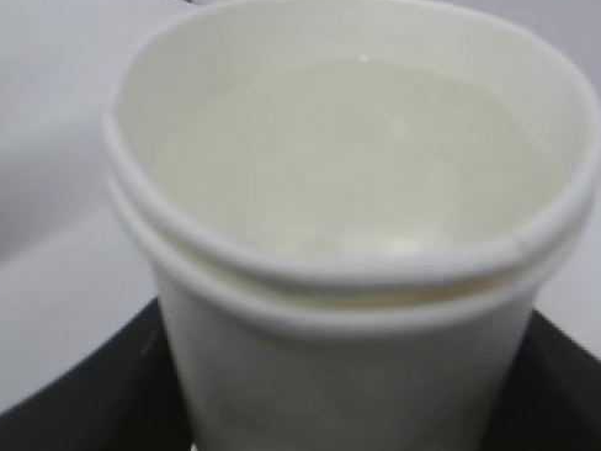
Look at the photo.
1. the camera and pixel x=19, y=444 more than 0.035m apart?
yes
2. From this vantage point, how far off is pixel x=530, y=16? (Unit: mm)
319mm
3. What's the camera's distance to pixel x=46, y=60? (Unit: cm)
36.2cm
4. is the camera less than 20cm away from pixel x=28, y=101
no
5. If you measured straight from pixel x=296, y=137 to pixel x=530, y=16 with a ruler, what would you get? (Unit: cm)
26.0cm
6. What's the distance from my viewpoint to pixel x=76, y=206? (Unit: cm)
25.0cm
